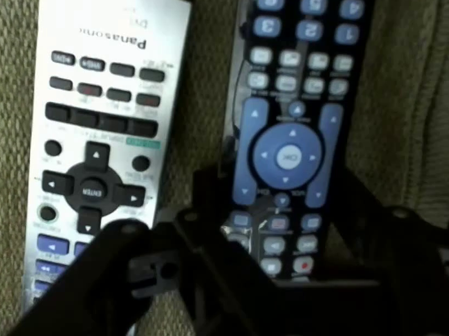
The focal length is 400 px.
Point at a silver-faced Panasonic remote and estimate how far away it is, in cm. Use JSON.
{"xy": [103, 105], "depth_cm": 14.8}
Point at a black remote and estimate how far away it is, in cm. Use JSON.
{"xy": [288, 160], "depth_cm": 14.3}
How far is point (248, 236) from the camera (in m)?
0.15
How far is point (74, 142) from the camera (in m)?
0.15
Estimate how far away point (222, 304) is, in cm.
8.5
